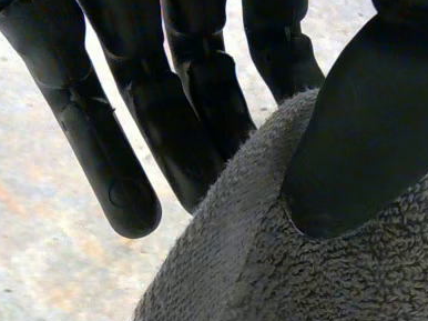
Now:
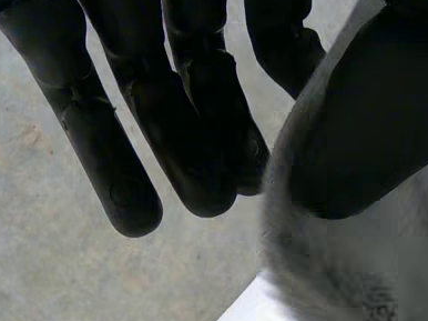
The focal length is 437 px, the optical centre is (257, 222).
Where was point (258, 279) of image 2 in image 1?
out of view
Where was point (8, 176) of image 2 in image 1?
[104, 270]
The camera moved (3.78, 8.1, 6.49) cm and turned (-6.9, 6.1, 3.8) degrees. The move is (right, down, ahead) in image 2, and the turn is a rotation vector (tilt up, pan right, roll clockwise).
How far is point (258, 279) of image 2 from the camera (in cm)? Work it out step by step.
Same point in image 1: out of view, so can't triangulate
Depth ≈ 74.8 cm
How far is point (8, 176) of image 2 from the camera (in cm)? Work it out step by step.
Same point in image 1: (104, 270)
Lens distortion: small
With the camera's turn undone = (104, 270) rotated by (6.9, -6.1, -3.8) degrees = (53, 230)
Shift in y = 230 - 176 = 54 px
Pixels from centre = 230 - 222 = 8 px
Depth = (focal length * move down - pixels from centre * move ahead) / shift = (437 * 8.1 - 8 * 6.49) / 54 = (3539.7 - 51.92) / 54 = 3487.78 / 54 = 64.6 cm
